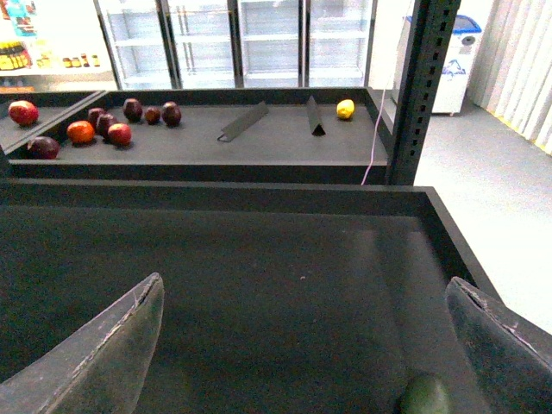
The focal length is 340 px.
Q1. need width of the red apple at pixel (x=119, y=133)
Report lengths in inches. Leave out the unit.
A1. 3.0

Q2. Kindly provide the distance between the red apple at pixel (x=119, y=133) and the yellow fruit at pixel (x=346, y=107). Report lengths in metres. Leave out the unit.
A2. 0.837

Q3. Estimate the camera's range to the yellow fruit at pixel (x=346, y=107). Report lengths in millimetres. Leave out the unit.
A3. 1319

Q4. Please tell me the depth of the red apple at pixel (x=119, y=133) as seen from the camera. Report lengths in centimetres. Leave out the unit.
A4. 119.6

